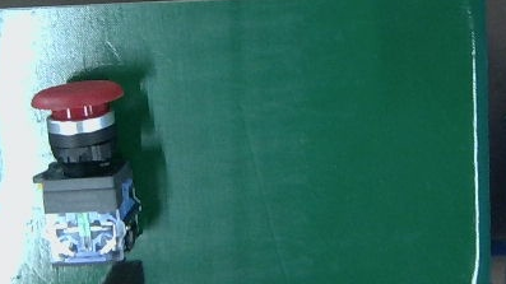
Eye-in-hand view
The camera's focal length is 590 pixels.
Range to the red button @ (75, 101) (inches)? That's 10.6in.
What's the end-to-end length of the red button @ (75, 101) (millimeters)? Best guess, 38mm.
